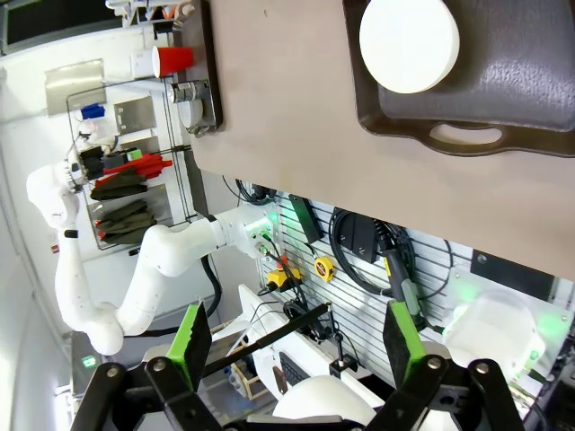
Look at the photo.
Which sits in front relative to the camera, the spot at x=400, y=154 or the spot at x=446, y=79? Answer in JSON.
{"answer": "spot at x=446, y=79"}
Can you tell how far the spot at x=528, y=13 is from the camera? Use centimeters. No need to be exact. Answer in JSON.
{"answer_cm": 19}
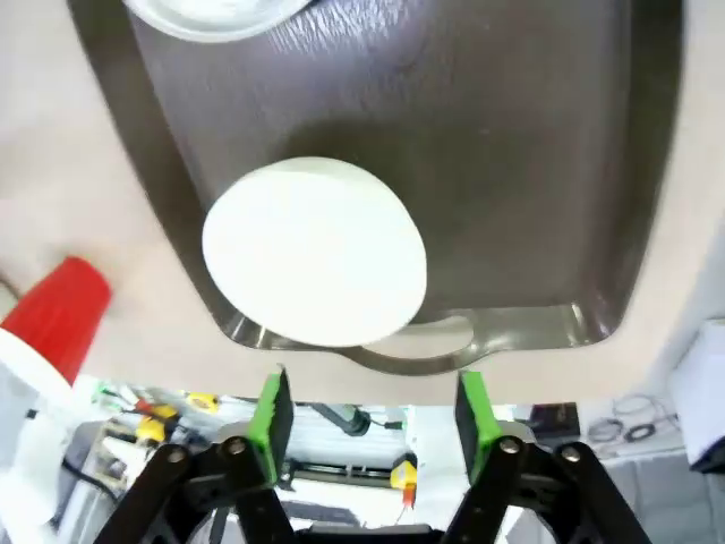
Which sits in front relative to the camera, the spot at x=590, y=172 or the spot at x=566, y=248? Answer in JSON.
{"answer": "spot at x=590, y=172"}
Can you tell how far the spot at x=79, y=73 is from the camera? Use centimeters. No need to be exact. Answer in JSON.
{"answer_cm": 19}
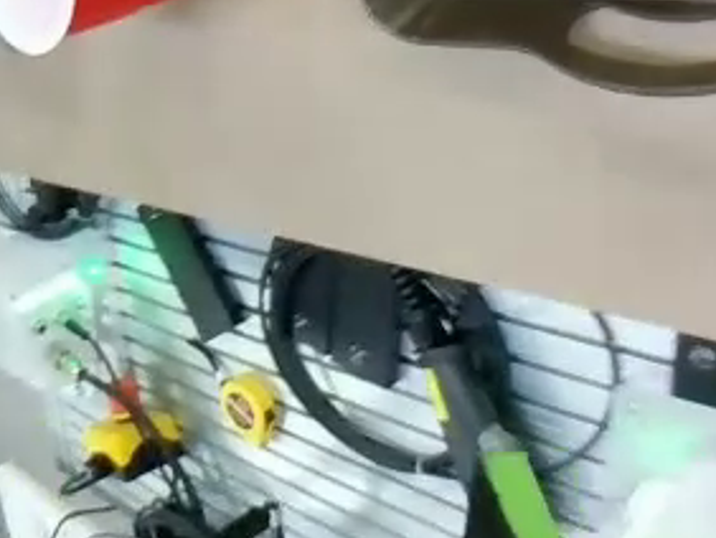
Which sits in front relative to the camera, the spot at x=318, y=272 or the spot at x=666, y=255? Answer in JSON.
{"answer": "spot at x=666, y=255"}
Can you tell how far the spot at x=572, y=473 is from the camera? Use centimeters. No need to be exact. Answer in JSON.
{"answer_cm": 65}
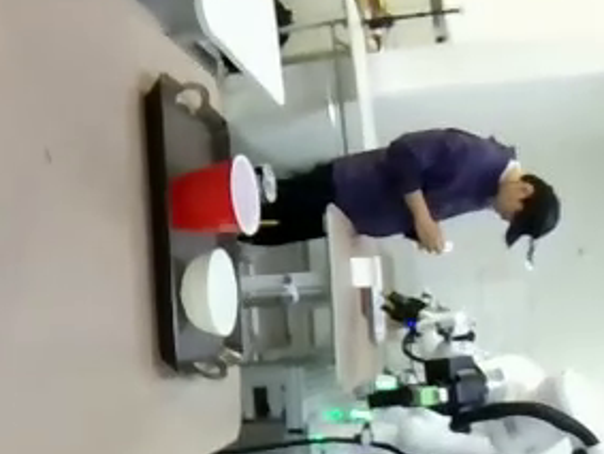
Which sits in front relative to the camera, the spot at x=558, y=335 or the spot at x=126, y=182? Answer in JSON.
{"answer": "spot at x=126, y=182"}
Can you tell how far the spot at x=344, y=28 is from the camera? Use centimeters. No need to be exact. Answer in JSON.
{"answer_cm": 475}
